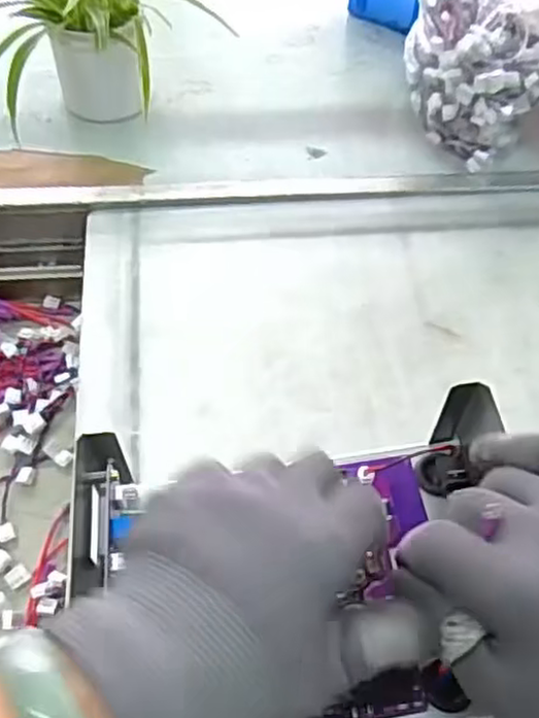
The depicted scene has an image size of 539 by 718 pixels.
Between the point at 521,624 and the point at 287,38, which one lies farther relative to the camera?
the point at 287,38

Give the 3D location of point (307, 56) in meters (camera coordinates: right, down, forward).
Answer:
(0.045, -0.348, 0.847)

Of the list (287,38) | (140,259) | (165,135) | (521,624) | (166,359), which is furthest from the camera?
(287,38)

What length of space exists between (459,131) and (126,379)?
1.357 ft

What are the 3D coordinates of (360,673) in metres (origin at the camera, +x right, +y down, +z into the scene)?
(0.033, 0.114, 0.249)

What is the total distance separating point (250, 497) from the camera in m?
0.243

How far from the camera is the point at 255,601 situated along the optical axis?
0.731 feet

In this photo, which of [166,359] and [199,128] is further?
[199,128]

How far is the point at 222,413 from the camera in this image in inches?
22.38

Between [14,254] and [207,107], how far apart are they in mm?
254

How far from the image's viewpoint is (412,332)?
0.614 m

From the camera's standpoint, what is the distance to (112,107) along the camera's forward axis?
0.742 metres

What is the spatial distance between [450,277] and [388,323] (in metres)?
0.082

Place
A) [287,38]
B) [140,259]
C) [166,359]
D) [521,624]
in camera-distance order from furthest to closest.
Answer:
1. [287,38]
2. [140,259]
3. [166,359]
4. [521,624]

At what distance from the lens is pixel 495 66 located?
671 millimetres

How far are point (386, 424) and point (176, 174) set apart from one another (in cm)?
33.3

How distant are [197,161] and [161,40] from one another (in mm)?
200

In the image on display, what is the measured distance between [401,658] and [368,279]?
43.5 cm

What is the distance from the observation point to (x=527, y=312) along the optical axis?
2.072ft

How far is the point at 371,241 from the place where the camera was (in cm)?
68.0

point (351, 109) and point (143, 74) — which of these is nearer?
point (143, 74)

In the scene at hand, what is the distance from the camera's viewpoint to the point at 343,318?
0.622 meters

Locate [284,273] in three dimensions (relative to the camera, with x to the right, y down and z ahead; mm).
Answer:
(14, -77, 657)
